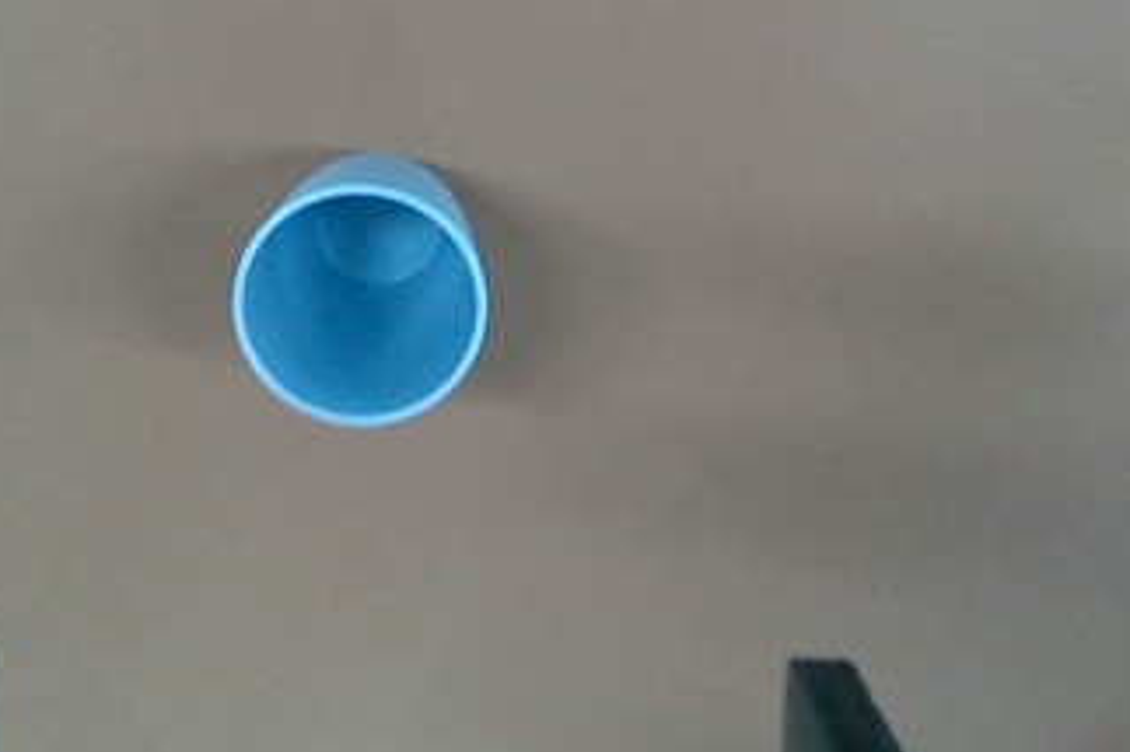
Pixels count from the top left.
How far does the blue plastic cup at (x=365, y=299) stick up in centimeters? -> 10.0 cm
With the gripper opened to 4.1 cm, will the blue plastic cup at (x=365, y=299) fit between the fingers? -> No
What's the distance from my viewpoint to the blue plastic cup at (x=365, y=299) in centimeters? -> 51.6 cm
